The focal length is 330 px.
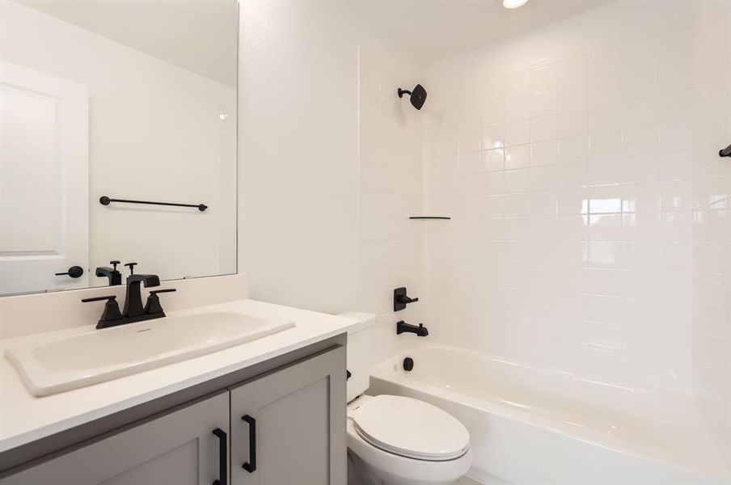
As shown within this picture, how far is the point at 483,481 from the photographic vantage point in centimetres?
160

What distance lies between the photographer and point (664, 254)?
169 cm

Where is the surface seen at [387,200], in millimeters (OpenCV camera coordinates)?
(145, -272, 2125)

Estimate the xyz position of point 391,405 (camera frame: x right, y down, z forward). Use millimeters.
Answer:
(121, 752, 1505)

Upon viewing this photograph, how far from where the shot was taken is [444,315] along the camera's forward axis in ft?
7.87

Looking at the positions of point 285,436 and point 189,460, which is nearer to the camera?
point 189,460

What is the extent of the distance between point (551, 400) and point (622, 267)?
863 millimetres

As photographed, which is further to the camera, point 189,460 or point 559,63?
point 559,63

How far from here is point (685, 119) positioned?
1643 mm

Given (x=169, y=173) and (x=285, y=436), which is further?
(x=169, y=173)

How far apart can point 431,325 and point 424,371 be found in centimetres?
34

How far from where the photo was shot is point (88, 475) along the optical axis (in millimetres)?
521

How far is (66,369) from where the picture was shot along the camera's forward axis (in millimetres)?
792

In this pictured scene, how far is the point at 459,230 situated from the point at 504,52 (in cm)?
121

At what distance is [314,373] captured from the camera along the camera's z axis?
92cm

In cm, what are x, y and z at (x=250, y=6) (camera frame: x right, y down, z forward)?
(-49, -101, 139)

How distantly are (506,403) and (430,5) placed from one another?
2.39m

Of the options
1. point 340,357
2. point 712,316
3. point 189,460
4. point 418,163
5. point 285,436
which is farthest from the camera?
point 418,163

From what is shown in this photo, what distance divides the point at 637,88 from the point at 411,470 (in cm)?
218

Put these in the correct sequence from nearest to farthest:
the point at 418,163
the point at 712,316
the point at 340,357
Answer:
the point at 340,357 → the point at 712,316 → the point at 418,163

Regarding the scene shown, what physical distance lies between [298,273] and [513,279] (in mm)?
1406

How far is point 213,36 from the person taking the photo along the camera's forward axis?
1.29 meters

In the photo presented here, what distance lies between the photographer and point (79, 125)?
3.16ft
